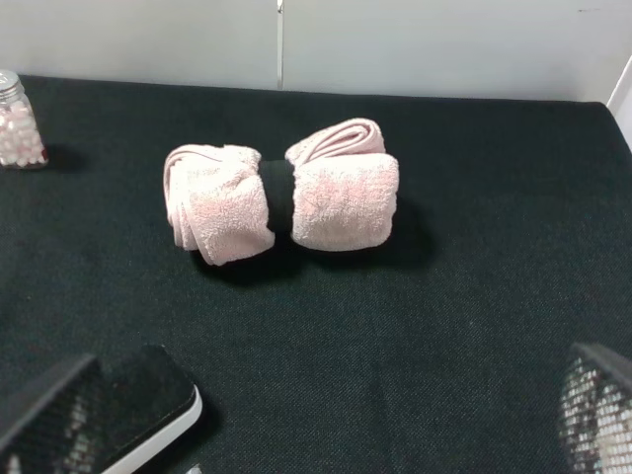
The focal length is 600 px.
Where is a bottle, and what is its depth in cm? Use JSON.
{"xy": [17, 122], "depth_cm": 51.9}
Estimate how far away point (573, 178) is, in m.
0.591
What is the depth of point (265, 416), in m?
0.398
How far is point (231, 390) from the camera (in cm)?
41.0
